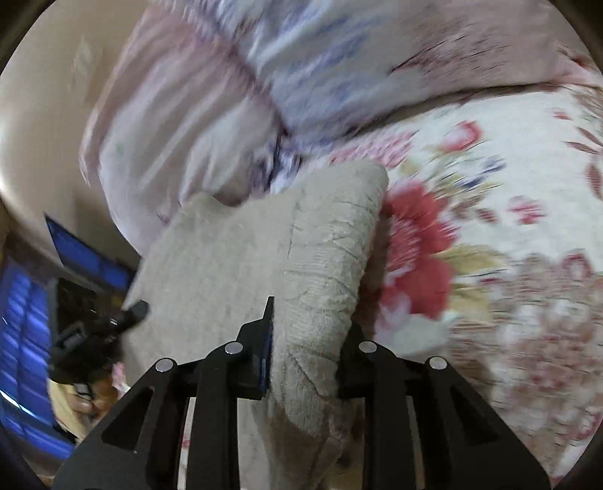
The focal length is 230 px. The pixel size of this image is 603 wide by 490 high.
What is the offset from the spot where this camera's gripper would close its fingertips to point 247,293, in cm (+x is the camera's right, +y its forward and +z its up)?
(-4.5, 5.5, -0.2)

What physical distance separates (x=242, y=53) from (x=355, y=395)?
322 mm

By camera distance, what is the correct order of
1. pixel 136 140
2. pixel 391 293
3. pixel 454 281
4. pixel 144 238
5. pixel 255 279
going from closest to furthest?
1. pixel 454 281
2. pixel 391 293
3. pixel 255 279
4. pixel 136 140
5. pixel 144 238

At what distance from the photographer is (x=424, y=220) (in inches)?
6.49

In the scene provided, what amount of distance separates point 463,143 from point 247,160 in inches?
9.90

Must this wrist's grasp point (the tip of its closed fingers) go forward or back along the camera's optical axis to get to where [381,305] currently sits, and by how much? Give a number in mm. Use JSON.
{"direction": "forward", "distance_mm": 30}

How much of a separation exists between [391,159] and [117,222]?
1.681ft

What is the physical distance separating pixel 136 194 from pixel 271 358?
0.36m

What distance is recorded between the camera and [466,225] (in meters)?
0.14

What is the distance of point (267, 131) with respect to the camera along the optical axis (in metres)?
0.28

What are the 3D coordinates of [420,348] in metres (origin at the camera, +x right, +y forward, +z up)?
(0.077, 0.127, -0.066)

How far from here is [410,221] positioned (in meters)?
0.17

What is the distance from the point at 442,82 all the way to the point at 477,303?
8.42 inches

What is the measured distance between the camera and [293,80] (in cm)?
20.7

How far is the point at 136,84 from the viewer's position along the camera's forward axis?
0.20 m

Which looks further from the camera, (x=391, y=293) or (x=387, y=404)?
(x=391, y=293)

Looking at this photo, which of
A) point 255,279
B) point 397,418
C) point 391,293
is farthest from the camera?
point 255,279

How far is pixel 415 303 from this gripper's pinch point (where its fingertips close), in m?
0.08

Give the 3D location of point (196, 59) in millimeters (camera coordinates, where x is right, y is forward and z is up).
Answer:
(-131, 201, 235)

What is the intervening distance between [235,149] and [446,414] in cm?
31.3

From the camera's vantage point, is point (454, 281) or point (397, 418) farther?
point (454, 281)

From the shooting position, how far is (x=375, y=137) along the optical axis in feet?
0.81

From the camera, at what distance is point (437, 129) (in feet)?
0.64

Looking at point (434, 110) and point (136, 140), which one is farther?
point (136, 140)

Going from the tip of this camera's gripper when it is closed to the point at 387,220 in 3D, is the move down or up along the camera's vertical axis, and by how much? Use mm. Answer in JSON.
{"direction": "up", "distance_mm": 58}

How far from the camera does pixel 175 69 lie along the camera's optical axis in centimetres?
20.1

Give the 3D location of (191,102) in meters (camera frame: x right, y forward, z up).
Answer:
(-0.139, 0.232, 0.183)
